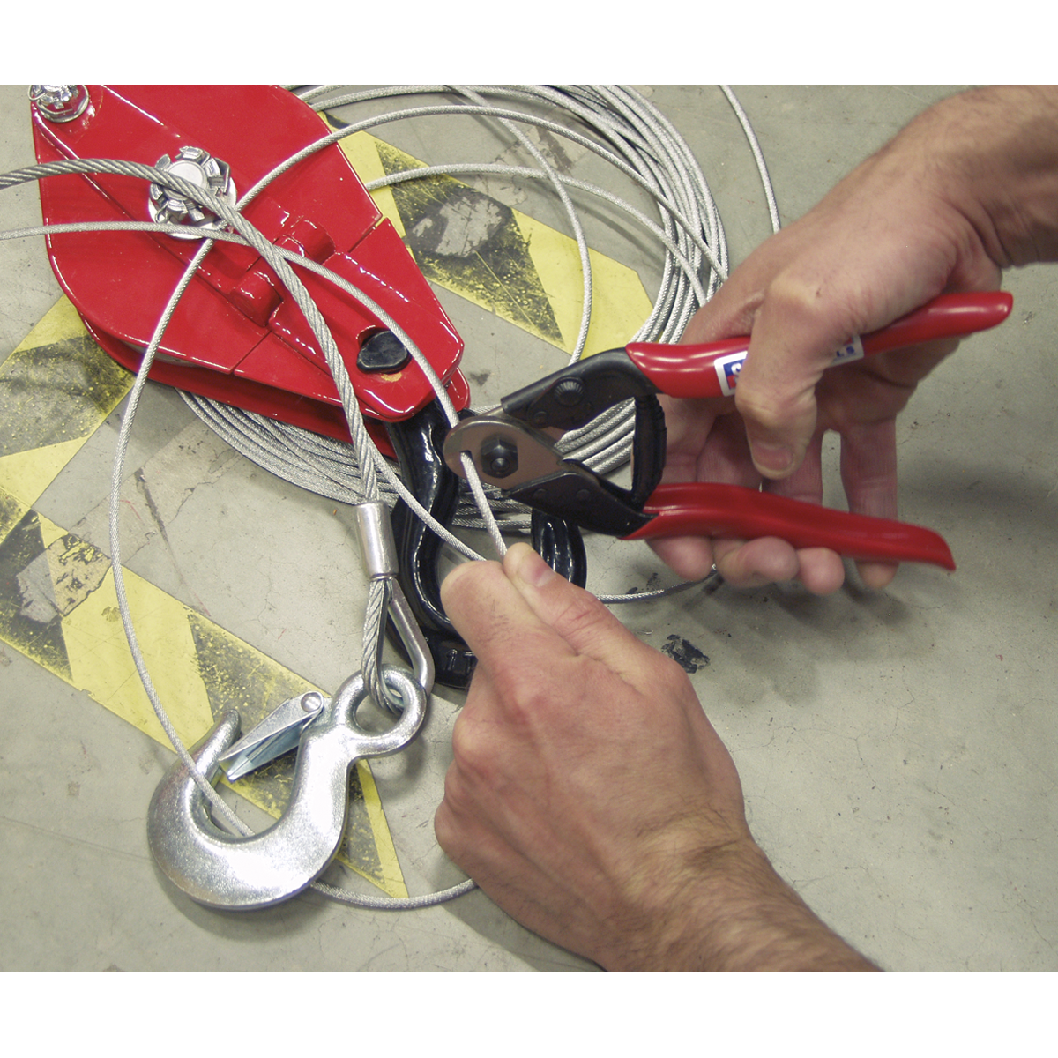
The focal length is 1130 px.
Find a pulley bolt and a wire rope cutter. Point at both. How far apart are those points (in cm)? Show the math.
Pulley bolt: pixel (187, 206), depth ≈ 40.9 cm
Wire rope cutter: pixel (689, 502), depth ≈ 38.2 cm
Gap in the image plane ≈ 20.8 cm
Depth gap = 40.9 − 38.2 = 2.7 cm
Total distance = √(gap in the image plane² + depth gap²) = √(20.8² + 2.7²) = 21.0 cm
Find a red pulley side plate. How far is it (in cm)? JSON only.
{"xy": [233, 279], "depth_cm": 41.1}
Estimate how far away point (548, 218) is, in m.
0.466
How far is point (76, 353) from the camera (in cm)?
44.0
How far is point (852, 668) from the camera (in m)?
0.412
